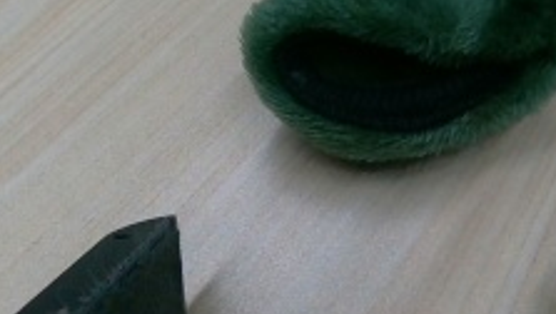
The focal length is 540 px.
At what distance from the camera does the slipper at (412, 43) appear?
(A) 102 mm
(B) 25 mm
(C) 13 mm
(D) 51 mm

A

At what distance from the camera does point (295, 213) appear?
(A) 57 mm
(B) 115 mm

B

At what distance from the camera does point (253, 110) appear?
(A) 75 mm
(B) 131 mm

B

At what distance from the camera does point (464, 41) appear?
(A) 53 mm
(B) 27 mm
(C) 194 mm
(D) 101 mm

D

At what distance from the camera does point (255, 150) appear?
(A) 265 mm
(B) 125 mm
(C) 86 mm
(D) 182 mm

B

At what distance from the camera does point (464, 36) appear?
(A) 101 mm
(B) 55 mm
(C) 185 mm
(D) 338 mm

A

